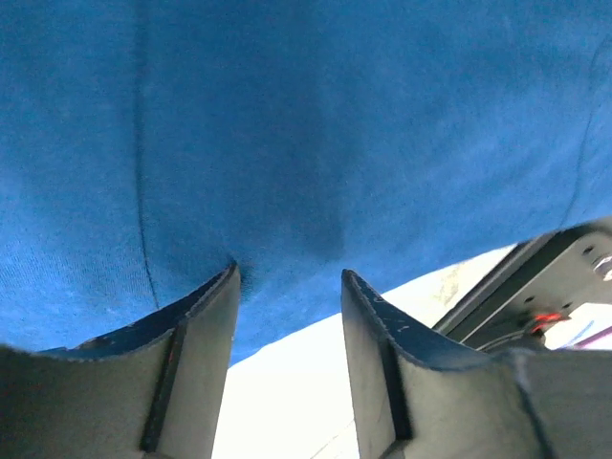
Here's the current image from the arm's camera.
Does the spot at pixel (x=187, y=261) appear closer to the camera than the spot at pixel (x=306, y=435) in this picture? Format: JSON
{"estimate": true}
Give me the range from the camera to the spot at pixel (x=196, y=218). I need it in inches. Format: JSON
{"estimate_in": 4.9}
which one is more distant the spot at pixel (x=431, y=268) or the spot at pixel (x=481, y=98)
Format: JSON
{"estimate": "spot at pixel (x=431, y=268)"}
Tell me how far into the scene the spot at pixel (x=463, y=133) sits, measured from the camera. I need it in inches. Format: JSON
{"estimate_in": 5.1}
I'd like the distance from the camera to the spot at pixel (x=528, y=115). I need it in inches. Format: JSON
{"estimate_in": 5.2}
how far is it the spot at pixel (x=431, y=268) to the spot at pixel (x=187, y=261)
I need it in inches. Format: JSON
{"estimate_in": 4.5}
